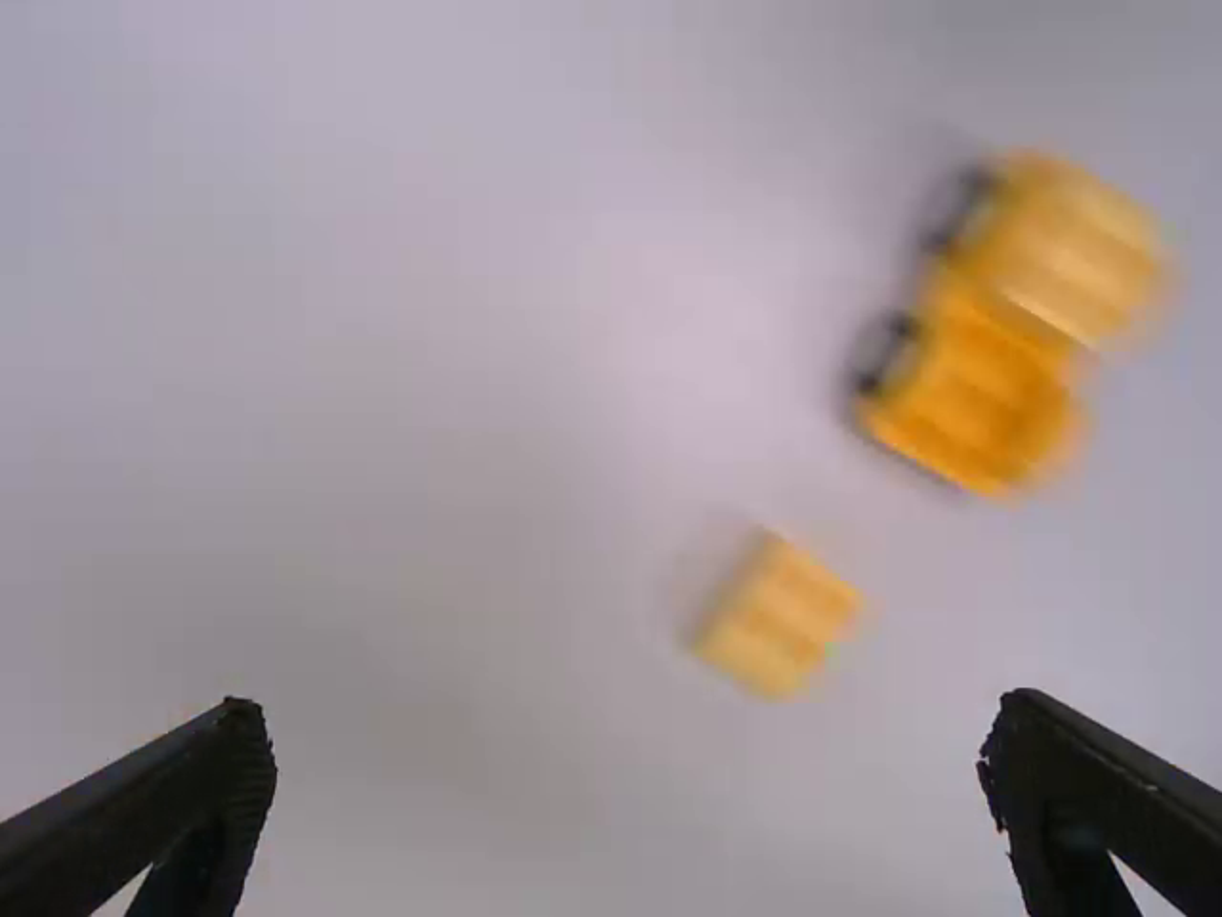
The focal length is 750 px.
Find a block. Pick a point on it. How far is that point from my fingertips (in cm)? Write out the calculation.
Where the fingertips would meet: at (631, 736), depth ≈ 9.5 cm
Block: at (779, 616), depth ≈ 22.9 cm
Forward = object depth − fingertip depth = 22.9 − 9.5 = 13.4 cm
Right of the fingertips ≈ 4.6 cm
Down from the fingertips ≈ 1.2 cm
Distance = √(forward² + right² + down²) = √(13.4² + 4.6² + 1.2²) = 14.2 cm
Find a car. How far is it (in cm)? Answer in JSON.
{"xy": [1022, 325], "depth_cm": 21.6}
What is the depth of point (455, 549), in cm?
23.3
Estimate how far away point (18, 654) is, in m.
0.22
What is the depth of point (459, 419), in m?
0.23
